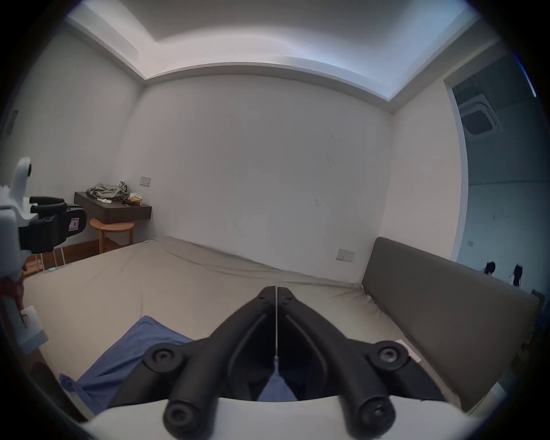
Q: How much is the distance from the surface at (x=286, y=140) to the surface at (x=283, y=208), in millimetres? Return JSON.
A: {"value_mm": 612}
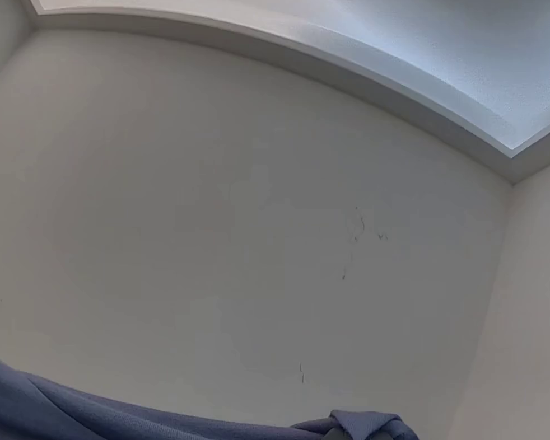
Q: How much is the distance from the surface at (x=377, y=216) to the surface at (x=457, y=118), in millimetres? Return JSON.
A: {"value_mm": 626}
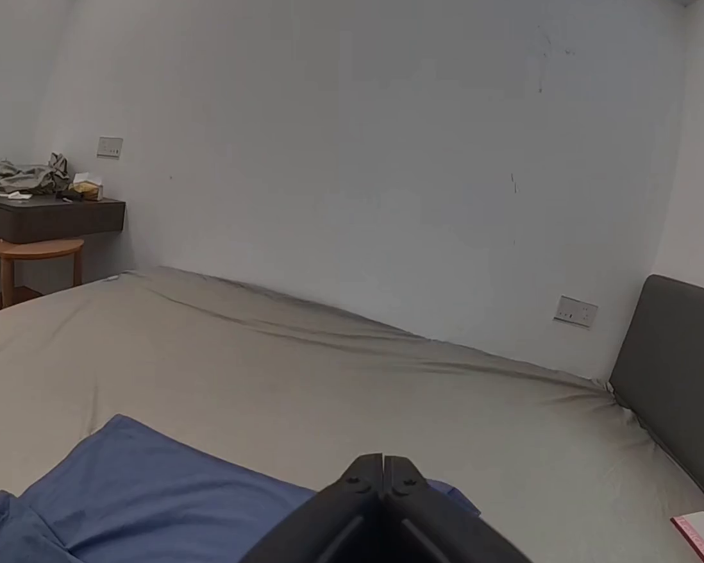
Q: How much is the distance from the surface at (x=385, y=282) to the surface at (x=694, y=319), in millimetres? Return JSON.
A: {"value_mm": 1100}
